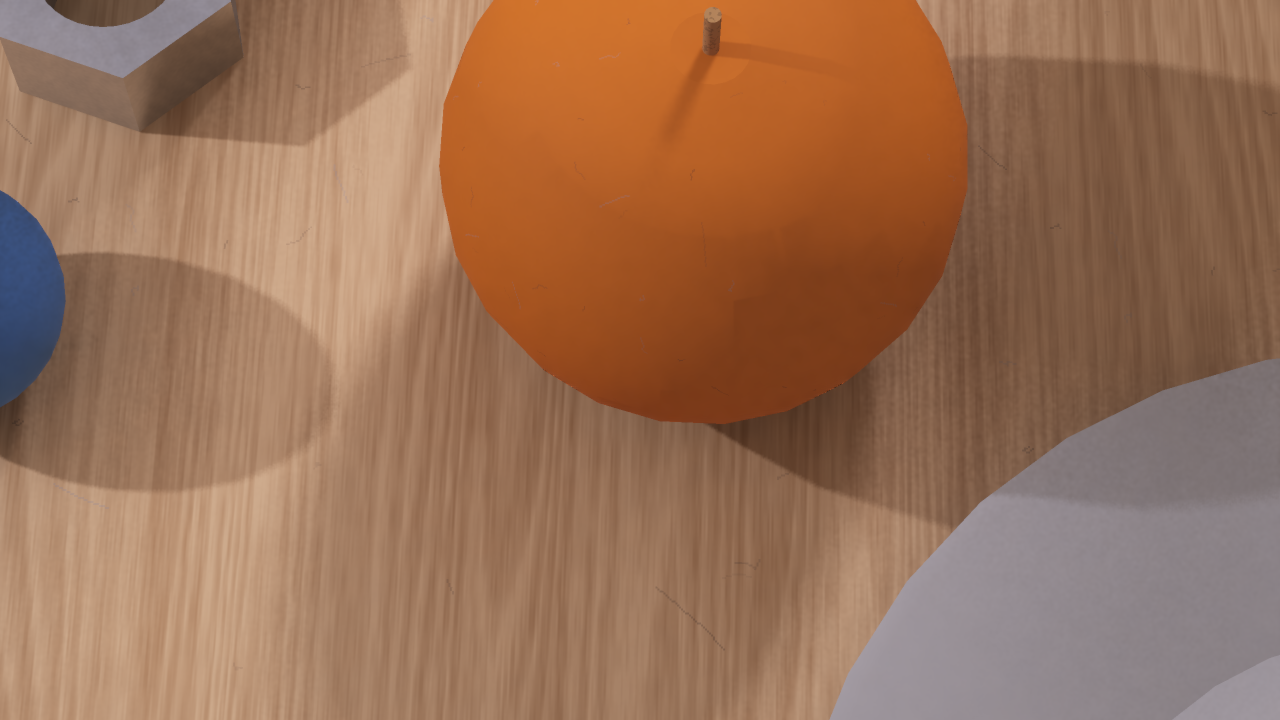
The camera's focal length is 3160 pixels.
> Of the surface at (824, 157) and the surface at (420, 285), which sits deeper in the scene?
the surface at (420, 285)
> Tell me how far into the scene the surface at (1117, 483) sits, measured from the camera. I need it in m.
about 0.499 metres
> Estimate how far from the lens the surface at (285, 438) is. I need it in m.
about 0.517 metres
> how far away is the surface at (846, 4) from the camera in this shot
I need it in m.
about 0.468 metres
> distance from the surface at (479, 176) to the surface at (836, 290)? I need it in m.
about 0.056 metres
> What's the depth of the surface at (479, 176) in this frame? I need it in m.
about 0.472 metres
